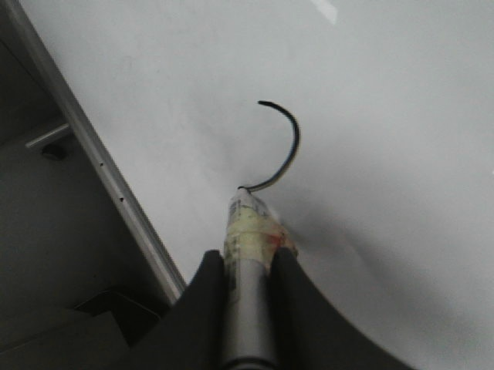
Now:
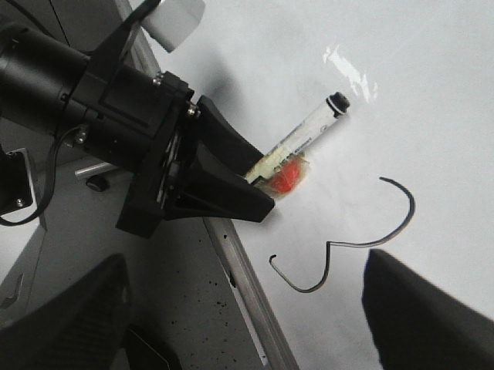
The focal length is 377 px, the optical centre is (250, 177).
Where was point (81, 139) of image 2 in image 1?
moved
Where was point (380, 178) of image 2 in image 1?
[260, 104]
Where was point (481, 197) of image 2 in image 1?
[369, 109]
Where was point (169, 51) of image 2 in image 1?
moved
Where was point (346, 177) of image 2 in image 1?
[226, 109]
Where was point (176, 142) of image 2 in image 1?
moved
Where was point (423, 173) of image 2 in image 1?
[304, 89]
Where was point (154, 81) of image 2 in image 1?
moved
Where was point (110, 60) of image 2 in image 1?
moved
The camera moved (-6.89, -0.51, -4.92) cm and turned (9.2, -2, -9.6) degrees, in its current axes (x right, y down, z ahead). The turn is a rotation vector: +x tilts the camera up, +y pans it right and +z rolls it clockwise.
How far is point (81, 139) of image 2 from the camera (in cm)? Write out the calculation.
In image 1: it moved, so can't triangulate
Estimated depth ≈ 21.8 cm
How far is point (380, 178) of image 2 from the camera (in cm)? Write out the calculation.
In image 1: (260, 104)
Lens distortion: small
With the camera's turn undone = (260, 104) rotated by (-9.2, 2, 9.6) degrees = (280, 169)
Parallax in x = 280 - 380 = -100 px
Pixels from centre = 280 - 250 = 30 px
Depth = (focal length * move right - pixels from centre * move ahead) / parallax = (377 * (-6.89) - 30 * (-4.92)) / (-100) = (-2597.53 - (-147.6)) / (-100) = -2449.93 / (-100) = 24.5 cm
